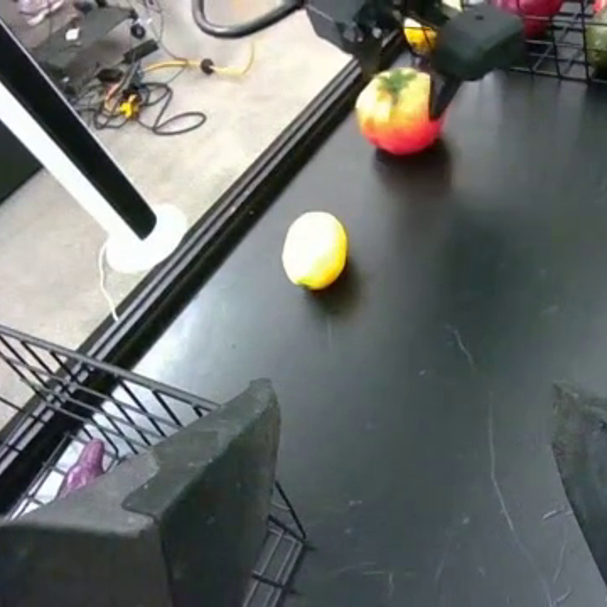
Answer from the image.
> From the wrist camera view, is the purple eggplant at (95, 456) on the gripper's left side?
yes
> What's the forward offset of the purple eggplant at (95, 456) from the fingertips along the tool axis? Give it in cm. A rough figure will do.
Moving straight along its axis, the tool tip reaches the level of the purple eggplant at (95, 456) after 23 cm.
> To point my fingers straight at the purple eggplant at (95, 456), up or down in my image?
To be aimed dead at the purple eggplant at (95, 456), I should move in my camera view down.
